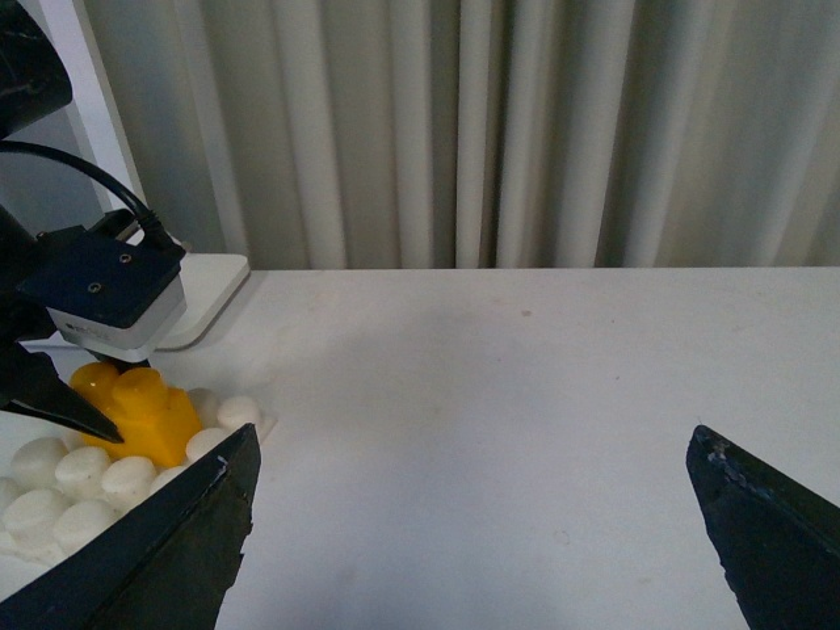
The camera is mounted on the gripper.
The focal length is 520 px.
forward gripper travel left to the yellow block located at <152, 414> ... 14.0 centimeters
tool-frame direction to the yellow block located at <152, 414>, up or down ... down
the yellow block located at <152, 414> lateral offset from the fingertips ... left: 15.2 centimeters
